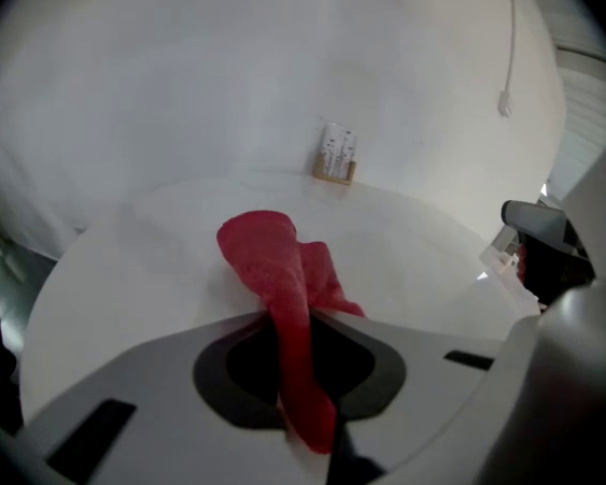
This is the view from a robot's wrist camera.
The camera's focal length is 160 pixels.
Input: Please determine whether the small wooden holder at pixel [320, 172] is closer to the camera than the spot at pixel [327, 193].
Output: no
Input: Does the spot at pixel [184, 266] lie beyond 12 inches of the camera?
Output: no
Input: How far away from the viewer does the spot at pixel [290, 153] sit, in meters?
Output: 0.363 meters
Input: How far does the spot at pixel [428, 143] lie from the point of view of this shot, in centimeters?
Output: 38.7 centimeters
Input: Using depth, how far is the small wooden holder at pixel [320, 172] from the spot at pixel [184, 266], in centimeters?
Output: 35.8 centimeters
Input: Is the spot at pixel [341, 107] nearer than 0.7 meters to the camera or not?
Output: yes
